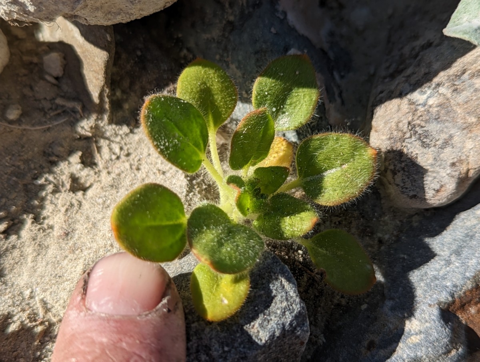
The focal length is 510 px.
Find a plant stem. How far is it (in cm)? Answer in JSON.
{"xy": [222, 189], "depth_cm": 9.1}
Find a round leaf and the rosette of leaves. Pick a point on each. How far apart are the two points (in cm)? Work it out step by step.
Round leaf: at (335, 167), depth ≈ 9.0 cm
Rosette of leaves: at (245, 184), depth ≈ 8.8 cm
Gap in the image plane ≈ 1.6 cm
Depth gap = 9.0 - 8.8 = 0.2 cm
Distance = √(gap in the image plane² + depth gap²) = √(1.6² + 0.2²) = 1.6 cm
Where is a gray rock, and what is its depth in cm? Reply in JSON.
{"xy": [87, 53], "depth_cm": 9.8}
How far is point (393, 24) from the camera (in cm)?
10.2
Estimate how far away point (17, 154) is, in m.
0.10
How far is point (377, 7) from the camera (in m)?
0.10
